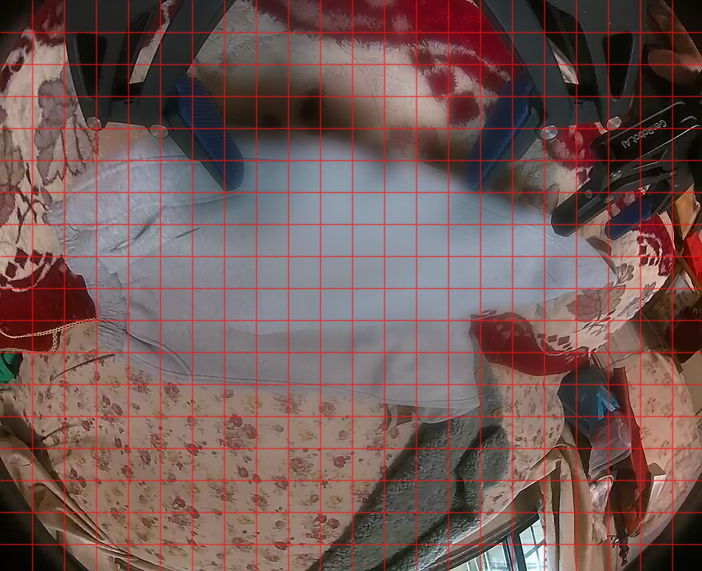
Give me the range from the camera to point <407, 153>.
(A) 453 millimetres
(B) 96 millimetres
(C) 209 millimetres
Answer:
C
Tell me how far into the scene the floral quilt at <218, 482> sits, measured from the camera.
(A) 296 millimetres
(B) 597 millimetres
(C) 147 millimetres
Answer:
A
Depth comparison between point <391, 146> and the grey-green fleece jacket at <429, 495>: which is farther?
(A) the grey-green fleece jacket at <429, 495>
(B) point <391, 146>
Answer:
A
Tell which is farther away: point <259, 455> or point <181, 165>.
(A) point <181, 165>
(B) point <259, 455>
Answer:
B
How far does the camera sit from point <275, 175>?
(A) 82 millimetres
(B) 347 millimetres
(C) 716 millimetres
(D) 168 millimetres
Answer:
D
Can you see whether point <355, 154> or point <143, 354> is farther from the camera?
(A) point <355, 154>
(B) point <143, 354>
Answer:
B
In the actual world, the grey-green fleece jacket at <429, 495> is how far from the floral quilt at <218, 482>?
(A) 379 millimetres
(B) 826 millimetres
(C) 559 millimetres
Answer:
A
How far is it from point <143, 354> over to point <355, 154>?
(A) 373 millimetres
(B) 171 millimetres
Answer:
A
